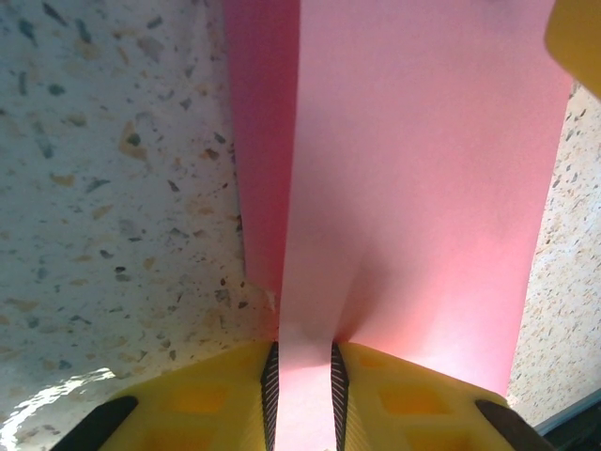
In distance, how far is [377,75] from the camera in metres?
0.069

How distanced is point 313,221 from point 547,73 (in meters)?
0.069

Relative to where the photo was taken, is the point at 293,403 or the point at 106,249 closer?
the point at 106,249

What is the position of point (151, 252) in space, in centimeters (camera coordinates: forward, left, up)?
(6.9, 2.8, -0.5)

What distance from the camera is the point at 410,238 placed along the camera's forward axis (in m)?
0.090

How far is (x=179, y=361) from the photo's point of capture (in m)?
0.085

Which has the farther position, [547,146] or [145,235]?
[547,146]

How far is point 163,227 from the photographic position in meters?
0.068

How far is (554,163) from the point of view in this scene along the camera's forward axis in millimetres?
106

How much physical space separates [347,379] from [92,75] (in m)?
0.066

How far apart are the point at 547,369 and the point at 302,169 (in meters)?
0.219

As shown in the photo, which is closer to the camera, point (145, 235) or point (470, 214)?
point (145, 235)

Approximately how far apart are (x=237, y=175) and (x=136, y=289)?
3.0 cm

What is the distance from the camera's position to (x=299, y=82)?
0.210ft

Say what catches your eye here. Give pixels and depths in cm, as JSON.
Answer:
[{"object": "sheet", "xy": [423, 188], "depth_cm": 8.6}]

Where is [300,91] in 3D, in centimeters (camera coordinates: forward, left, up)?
(6.5, 0.0, 2.4)

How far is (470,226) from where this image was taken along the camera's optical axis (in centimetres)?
9.9

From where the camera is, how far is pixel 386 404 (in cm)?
6.8
